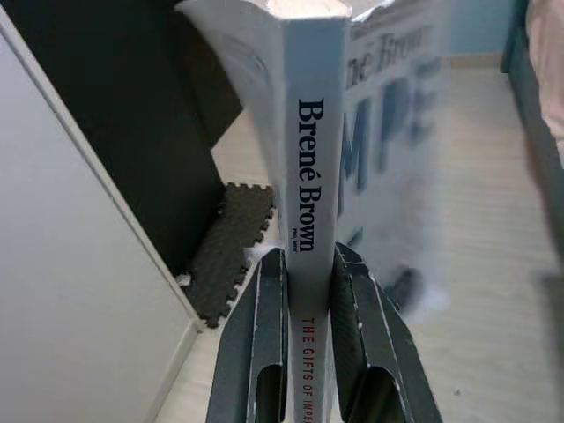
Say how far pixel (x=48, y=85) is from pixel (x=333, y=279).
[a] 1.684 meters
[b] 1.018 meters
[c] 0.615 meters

c

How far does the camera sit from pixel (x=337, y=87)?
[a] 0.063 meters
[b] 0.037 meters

a

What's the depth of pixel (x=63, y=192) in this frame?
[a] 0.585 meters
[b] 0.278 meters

a

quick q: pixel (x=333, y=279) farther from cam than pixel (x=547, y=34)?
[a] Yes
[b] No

b

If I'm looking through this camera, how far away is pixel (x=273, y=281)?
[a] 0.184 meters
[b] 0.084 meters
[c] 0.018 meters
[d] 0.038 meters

b

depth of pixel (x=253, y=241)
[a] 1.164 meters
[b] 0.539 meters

a

